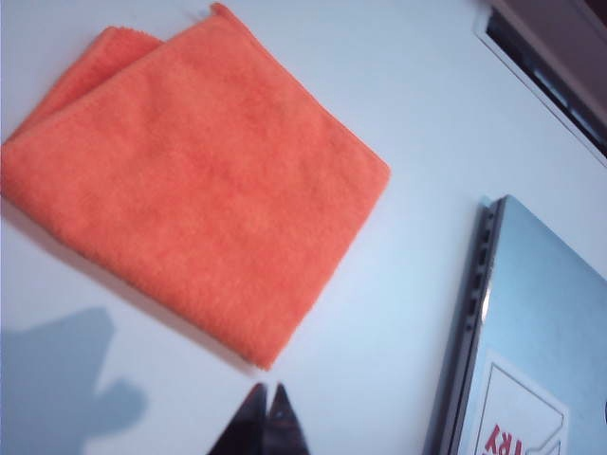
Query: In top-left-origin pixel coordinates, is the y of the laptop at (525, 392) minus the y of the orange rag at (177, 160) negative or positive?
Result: Positive
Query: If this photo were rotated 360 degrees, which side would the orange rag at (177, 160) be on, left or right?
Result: Left
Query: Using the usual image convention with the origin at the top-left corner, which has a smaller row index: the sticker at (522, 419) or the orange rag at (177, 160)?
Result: The orange rag
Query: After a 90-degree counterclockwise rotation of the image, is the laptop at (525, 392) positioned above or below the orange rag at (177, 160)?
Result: Above
